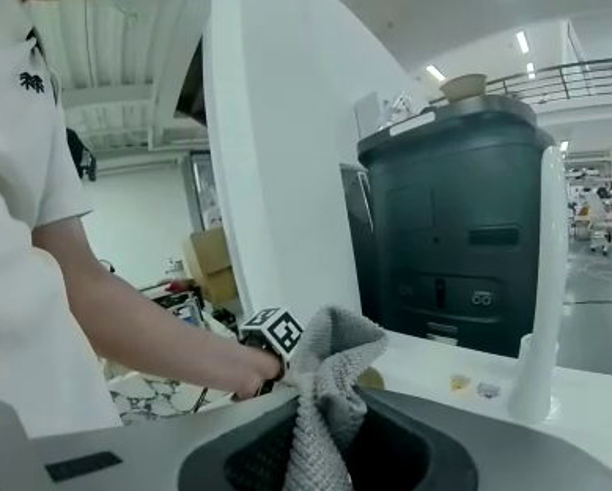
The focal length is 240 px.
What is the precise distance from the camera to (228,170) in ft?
2.083

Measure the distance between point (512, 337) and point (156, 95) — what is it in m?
3.001

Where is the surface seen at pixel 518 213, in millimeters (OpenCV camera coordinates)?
(474, -86, 413)

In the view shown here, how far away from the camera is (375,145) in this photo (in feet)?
2.069

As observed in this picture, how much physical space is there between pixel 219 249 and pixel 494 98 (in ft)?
4.992

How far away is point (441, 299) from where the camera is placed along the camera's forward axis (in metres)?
0.584

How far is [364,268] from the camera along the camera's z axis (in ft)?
3.364

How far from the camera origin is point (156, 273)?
2.863 metres

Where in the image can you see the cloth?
(334, 348)

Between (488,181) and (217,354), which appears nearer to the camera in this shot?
(217,354)

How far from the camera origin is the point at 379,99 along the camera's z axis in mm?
1900

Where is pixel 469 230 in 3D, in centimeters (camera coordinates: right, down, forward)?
(39.9, -4.5, 50.2)

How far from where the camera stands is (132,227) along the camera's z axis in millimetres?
2762

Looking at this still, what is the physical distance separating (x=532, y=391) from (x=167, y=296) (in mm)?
1710

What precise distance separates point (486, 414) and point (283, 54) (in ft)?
2.850

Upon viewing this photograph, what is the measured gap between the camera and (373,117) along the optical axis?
1891 mm

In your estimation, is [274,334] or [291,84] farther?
[291,84]
